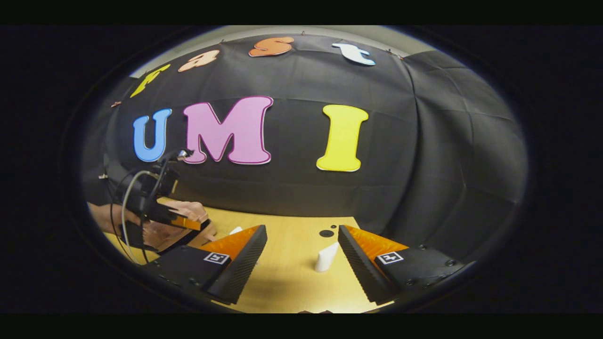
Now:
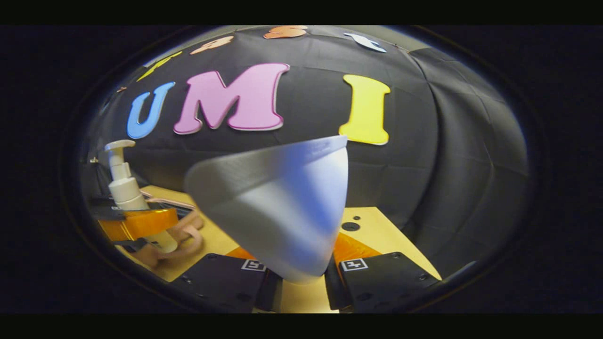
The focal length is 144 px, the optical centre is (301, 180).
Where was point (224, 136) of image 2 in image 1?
[226, 167]
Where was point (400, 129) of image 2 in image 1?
[373, 154]
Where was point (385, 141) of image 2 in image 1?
[357, 168]
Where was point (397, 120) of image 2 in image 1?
[371, 146]
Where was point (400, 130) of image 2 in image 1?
[373, 155]
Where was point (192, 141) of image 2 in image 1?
[200, 169]
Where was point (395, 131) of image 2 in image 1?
[368, 157]
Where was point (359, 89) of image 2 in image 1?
[336, 121]
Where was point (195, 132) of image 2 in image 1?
[202, 162]
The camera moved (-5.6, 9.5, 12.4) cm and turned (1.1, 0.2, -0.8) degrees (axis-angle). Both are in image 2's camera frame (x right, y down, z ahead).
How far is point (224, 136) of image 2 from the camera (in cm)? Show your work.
In image 1: (226, 167)
Lens distortion: too large to triangulate
Estimated depth ≈ 35.5 cm
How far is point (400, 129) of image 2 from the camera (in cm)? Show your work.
In image 1: (373, 154)
Lens distortion: too large to triangulate
Estimated depth ≈ 35.3 cm
